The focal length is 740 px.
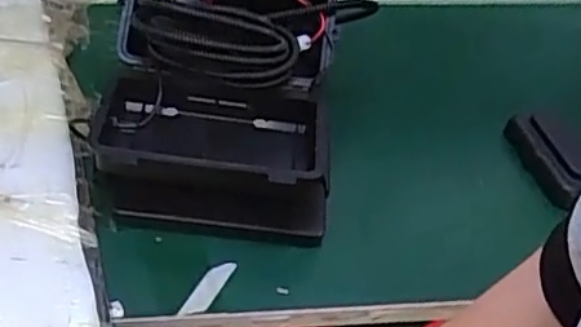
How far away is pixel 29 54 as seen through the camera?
2.113ft

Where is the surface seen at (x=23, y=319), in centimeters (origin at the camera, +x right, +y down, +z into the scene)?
(-17.3, 10.1, 46.1)

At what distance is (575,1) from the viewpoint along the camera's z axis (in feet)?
2.727

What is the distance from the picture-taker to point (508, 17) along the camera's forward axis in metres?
0.812

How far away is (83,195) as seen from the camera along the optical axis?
1.795 feet

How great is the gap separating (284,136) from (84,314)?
0.220 m

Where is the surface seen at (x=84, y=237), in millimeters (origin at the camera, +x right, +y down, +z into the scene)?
(-149, 53, 519)

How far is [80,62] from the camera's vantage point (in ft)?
2.180

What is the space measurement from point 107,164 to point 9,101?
0.137 m

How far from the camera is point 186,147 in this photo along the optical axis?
0.585 meters

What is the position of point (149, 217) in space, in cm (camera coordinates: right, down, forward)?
(-10.7, 4.1, 54.8)

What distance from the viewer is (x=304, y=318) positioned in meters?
0.522

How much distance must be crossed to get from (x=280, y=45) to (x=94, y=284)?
23.2cm

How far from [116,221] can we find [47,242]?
2.26 inches

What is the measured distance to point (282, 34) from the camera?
594 mm

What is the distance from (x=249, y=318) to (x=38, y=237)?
16.1cm

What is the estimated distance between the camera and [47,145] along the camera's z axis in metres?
0.573

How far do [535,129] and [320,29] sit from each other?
8.22 inches
